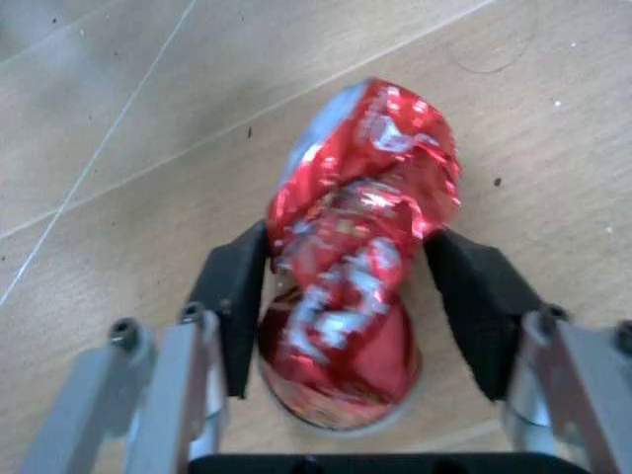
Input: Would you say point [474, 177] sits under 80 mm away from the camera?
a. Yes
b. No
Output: b
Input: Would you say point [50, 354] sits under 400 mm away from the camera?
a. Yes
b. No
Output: a
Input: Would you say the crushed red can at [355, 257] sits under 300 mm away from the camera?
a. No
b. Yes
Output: b
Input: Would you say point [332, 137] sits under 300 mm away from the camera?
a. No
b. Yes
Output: b
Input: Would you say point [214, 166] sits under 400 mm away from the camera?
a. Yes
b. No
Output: a
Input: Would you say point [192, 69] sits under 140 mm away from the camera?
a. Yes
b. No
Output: b
